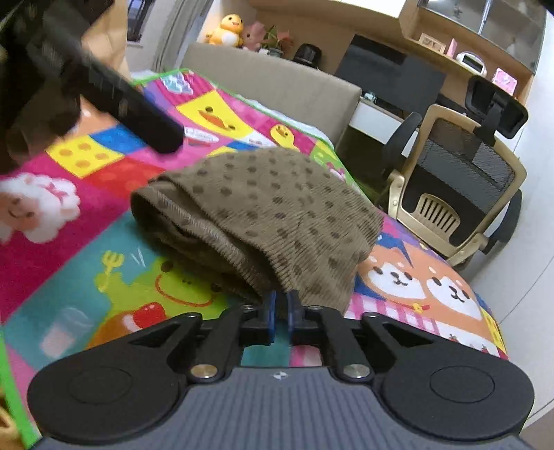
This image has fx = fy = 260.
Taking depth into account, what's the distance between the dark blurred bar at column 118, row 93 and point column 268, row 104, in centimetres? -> about 148.5 cm
